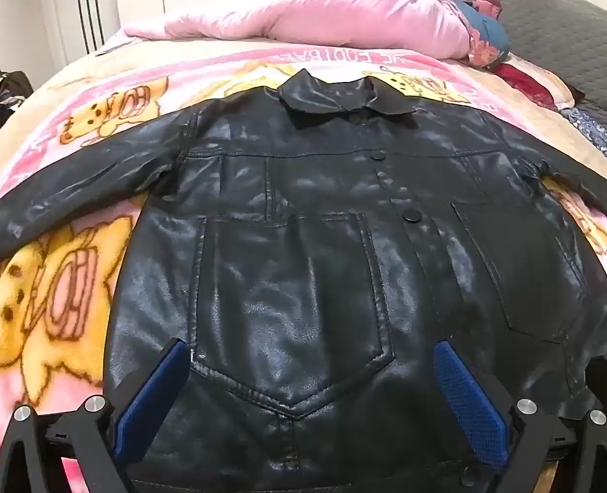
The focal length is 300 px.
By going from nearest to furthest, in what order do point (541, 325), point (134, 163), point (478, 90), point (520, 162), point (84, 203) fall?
point (541, 325) → point (84, 203) → point (134, 163) → point (520, 162) → point (478, 90)

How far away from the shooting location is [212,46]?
802 mm

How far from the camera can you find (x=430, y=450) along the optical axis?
137mm

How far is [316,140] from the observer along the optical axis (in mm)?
349

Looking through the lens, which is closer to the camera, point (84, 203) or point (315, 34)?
point (84, 203)

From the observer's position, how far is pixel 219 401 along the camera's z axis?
149 millimetres

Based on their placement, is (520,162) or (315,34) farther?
(315,34)

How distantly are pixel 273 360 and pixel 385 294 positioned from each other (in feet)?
0.29

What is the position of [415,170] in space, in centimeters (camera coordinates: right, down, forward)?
(12.5, -8.7, 31.3)

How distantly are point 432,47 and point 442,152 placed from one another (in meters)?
0.75

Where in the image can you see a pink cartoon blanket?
(44, 292)

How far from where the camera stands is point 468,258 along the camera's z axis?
0.711 feet

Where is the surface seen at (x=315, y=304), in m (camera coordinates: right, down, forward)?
(0.008, 0.037, 0.189)

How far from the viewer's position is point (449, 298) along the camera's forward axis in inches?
7.72

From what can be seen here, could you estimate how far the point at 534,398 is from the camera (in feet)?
0.51

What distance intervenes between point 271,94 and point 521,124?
52.9 cm

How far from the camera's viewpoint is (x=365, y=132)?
0.36 m

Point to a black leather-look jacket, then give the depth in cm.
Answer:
(311, 262), 20.8 cm

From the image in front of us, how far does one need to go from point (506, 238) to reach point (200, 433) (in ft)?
0.95
